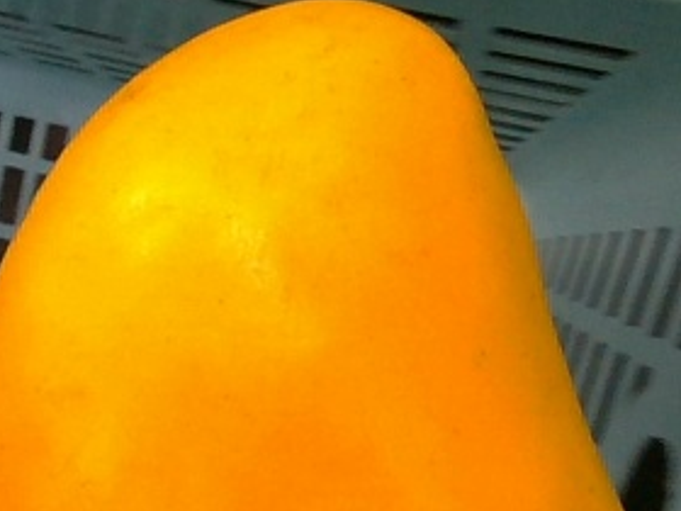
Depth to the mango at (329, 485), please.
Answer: The mango at (329, 485) has a depth from the camera of 6.7 cm.
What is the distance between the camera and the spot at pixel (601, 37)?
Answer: The spot at pixel (601, 37) is at a depth of 17.3 cm.
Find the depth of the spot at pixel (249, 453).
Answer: The spot at pixel (249, 453) appears at a camera distance of 6.7 cm.
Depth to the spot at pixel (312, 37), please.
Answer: The range from the camera to the spot at pixel (312, 37) is 8.1 cm.
